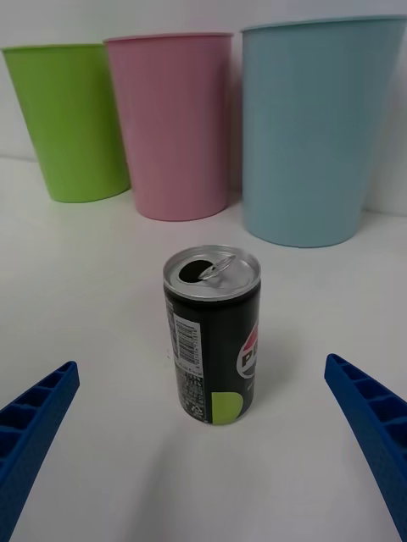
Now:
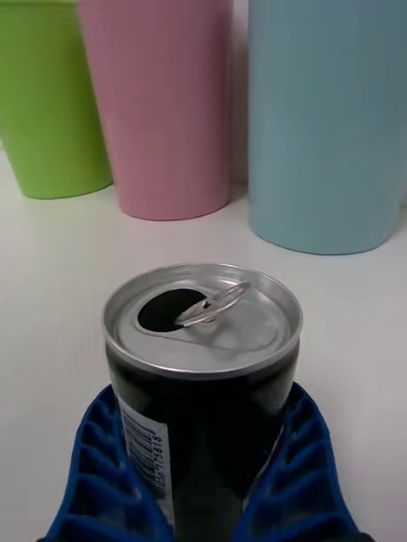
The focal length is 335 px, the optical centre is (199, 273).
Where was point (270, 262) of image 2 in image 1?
[259, 252]
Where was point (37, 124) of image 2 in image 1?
[68, 139]
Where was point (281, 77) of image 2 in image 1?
[268, 113]
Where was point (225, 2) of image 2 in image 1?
[225, 51]
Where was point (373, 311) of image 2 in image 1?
[334, 286]
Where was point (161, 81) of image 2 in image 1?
[175, 111]
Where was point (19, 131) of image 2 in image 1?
[52, 145]
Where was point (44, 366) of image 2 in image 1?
[95, 322]
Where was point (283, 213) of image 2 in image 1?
[270, 215]
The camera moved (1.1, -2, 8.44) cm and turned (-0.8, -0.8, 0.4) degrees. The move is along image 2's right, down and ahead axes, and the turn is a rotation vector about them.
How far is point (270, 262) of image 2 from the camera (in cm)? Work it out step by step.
In image 1: (259, 252)
Lens distortion: small
With the camera's turn undone = (259, 252) rotated by (0.8, 0.8, -0.4) degrees = (264, 247)
Disparity in y = 247 - 262 = -15 px
Pixels from centre = 247 - 273 = -26 px
Depth = (focal length * move down - pixels from centre * move ahead) / disparity = (335 * (-2) - (-26) * 8.44) / (-15) = (-670 - (-219.44)) / (-15) = -450.56 / (-15) = 30.0 cm
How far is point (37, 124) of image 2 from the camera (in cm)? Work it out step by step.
In image 1: (68, 139)
Lens distortion: small
With the camera's turn undone = (68, 139) rotated by (0.8, 0.8, -0.4) degrees = (72, 135)
Disparity in x = 72 - 37 = 35 px
Pixels from centre = 72 - 199 = -127 px
Depth = (focal length * move right - pixels from centre * move ahead) / disparity = (335 * 1.1 - (-127) * 8.44) / 35 = (368.5 - (-1071.88)) / 35 = 1440.38 / 35 = 41.2 cm
